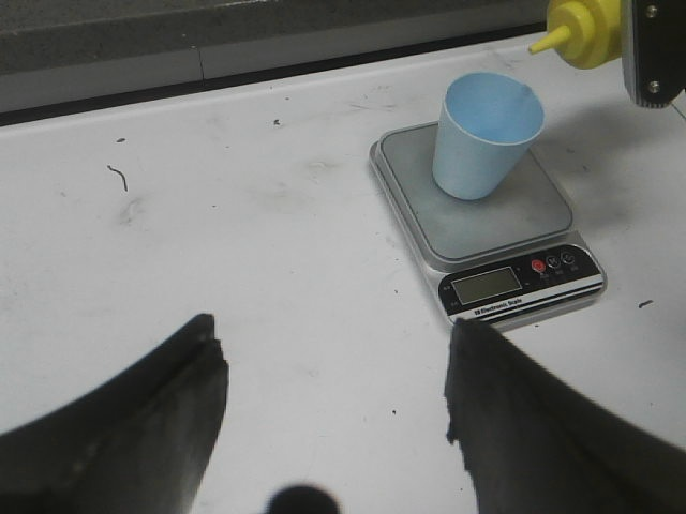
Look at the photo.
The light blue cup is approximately 7 centimeters in width.
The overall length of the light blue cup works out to 10 centimeters.
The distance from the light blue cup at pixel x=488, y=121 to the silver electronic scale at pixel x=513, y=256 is 11 centimeters.
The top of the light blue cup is 12 centimeters above the table.
